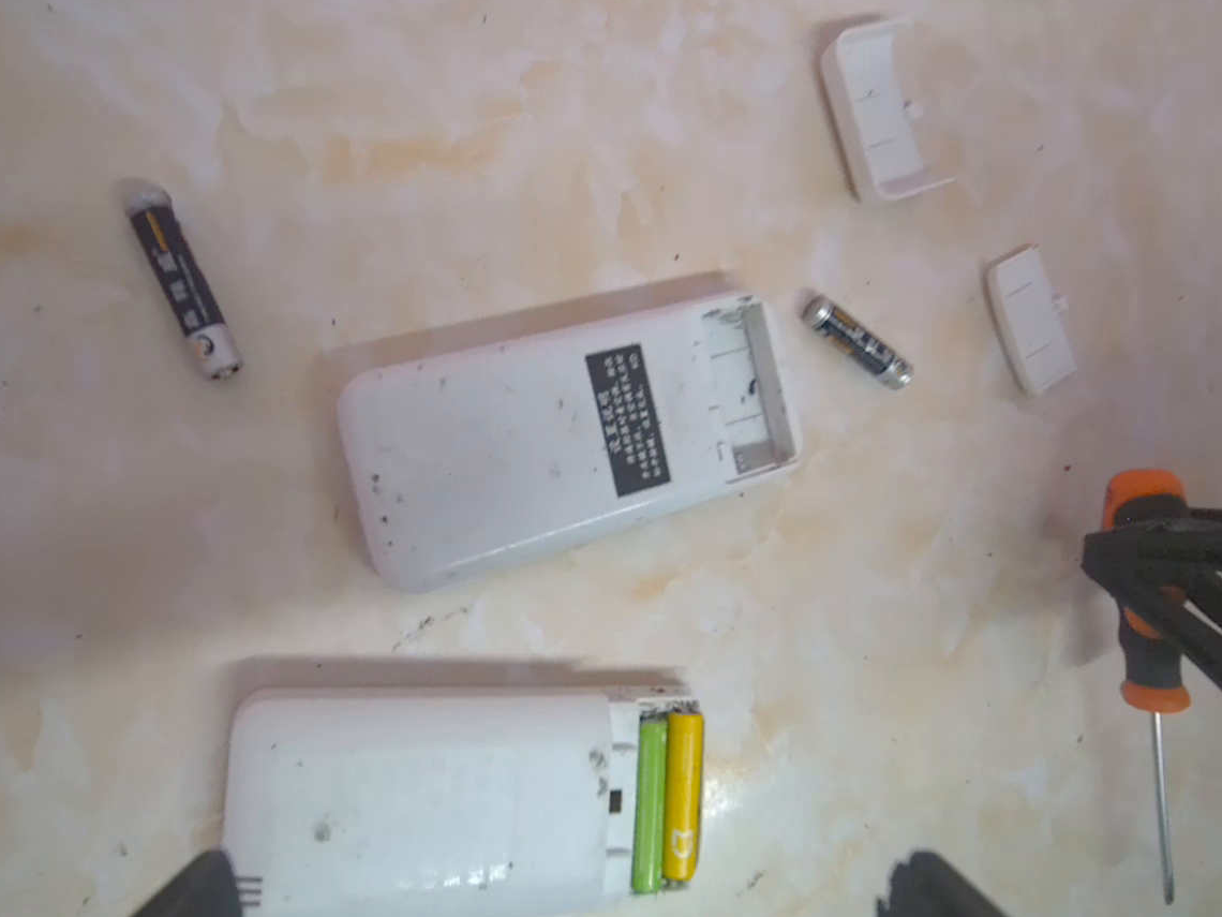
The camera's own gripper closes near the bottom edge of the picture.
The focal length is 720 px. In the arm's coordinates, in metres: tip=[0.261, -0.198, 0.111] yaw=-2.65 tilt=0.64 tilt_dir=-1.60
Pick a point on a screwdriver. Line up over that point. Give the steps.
Screwdriver: at (1149, 494)
Spot straight below the gripper: (426, 734)
Gap right in the image ≈ 0.244 m
Gap up in the image ≈ 0.059 m
Image right, in the arm's axes = (cos(yaw), sin(yaw)) = (cos(-2.65), sin(-2.65)) = (-0.882, -0.472)
Image up, in the arm's axes = (-sin(yaw), cos(yaw)) = (0.472, -0.882)
Move = gap right * image right + gap up * image up = 0.244 * (-0.882, -0.472) + 0.059 * (0.472, -0.882) = (-0.187, -0.167) m
New position = tip + move = (0.261, -0.198) + (-0.187, -0.167) = (0.074, -0.365) m
Length of the move = sqrt((-0.187)^2 + (-0.167)^2) = 0.251 m
Lined up before moving (within 0.02 m)? 0.251 >= 0.02, so no
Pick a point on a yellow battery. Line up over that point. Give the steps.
Yellow battery: at (685, 727)
Spot straight below the gripper: (426, 734)
Gap right in the image ≈ 0.075 m
Gap up in the image ≈ -0.006 m
Image right, in the arm's axes = (cos(yaw), sin(yaw)) = (cos(-2.65), sin(-2.65)) = (-0.882, -0.472)
Image up, in the arm's axes = (-sin(yaw), cos(yaw)) = (0.472, -0.882)
Move = gap right * image right + gap up * image up = 0.075 * (-0.882, -0.472) + (-0.006) * (0.472, -0.882) = (-0.069, -0.030) m
New position = tip + move = (0.261, -0.198) + (-0.069, -0.030) = (0.192, -0.228) m
Length of the move = sqrt((-0.069)^2 + (-0.030)^2) = 0.075 m
Lined up before moving (within 0.02 m)? 0.075 >= 0.02, so no
